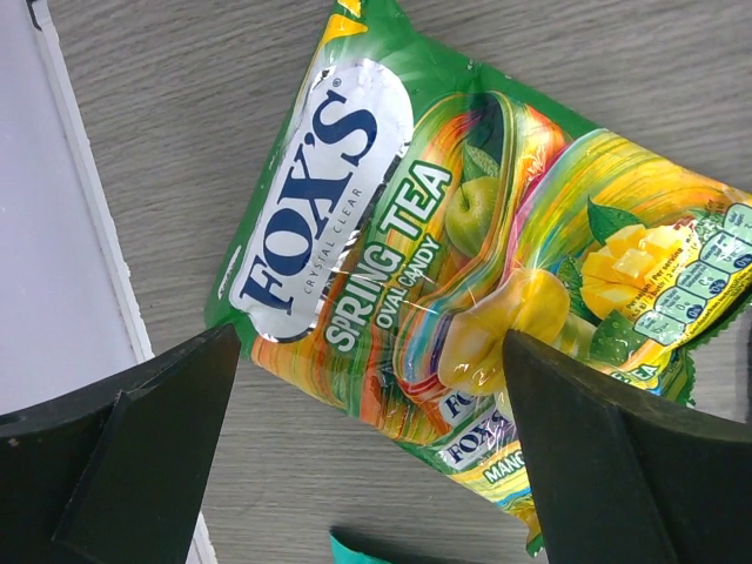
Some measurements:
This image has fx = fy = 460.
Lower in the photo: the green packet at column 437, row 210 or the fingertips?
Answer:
The fingertips
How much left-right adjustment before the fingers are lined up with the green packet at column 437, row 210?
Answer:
Right by 19 millimetres
